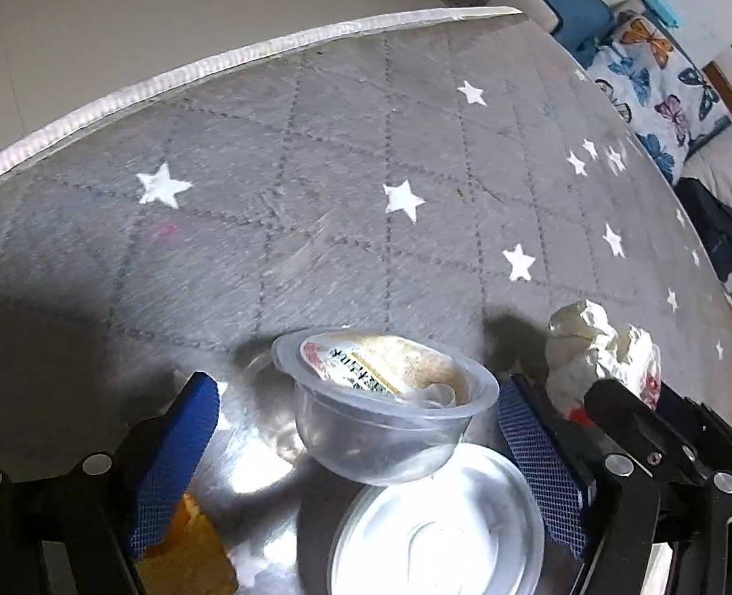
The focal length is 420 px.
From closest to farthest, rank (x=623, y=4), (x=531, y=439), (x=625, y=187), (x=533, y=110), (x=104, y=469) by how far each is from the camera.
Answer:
(x=104, y=469) → (x=531, y=439) → (x=533, y=110) → (x=625, y=187) → (x=623, y=4)

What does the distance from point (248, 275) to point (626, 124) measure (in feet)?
1.544

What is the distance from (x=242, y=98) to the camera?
0.573ft

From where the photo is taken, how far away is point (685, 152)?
1.279m

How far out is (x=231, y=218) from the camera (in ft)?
0.508

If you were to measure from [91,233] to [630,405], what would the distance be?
0.664 ft

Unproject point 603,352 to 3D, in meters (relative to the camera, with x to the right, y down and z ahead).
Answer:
(0.090, 0.022, 0.140)

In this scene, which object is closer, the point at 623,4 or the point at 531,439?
the point at 531,439

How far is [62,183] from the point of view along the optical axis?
0.127 metres

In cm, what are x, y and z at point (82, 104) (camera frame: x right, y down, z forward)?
(-71.8, -47.6, 79.7)

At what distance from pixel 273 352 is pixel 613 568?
114mm

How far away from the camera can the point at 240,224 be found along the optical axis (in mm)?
156

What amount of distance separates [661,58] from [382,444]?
1.788 m

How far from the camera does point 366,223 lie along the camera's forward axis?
0.182 metres

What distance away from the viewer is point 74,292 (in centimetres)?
12.0

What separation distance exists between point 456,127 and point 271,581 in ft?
0.810

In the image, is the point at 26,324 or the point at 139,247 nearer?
the point at 26,324

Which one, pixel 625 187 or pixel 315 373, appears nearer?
pixel 315 373

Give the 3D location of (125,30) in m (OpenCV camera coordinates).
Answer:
(-0.722, -0.785, 0.909)

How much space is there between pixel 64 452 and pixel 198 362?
0.058 meters

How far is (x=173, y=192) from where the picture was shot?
147 mm

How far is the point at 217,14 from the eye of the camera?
1074 mm

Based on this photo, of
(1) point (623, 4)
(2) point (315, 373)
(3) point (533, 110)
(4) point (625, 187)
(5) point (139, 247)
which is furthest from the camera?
(1) point (623, 4)
